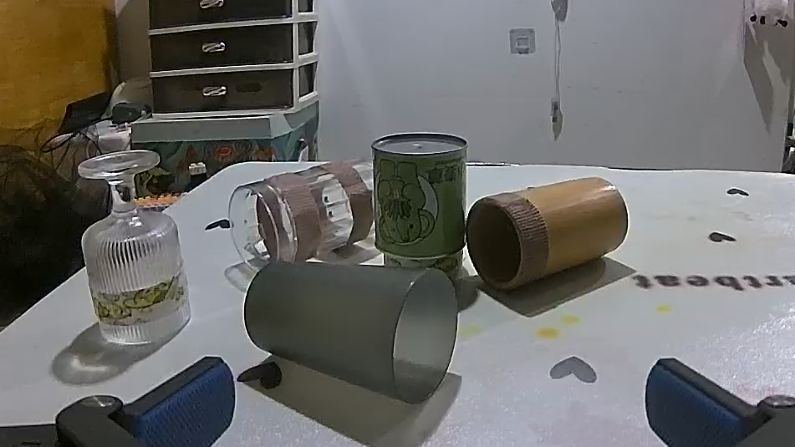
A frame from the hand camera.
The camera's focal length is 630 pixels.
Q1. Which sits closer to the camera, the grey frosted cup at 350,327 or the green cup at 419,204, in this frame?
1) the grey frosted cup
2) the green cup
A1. 1) the grey frosted cup

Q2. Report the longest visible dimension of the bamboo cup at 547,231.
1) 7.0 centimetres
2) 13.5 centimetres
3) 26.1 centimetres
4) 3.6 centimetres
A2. 2) 13.5 centimetres

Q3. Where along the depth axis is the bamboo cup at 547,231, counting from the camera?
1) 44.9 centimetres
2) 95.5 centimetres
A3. 1) 44.9 centimetres

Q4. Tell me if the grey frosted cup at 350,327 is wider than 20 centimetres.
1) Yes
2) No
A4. 2) No

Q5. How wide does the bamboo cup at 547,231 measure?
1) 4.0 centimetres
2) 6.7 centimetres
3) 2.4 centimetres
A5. 2) 6.7 centimetres

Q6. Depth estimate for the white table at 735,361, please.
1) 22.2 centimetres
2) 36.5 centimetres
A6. 2) 36.5 centimetres

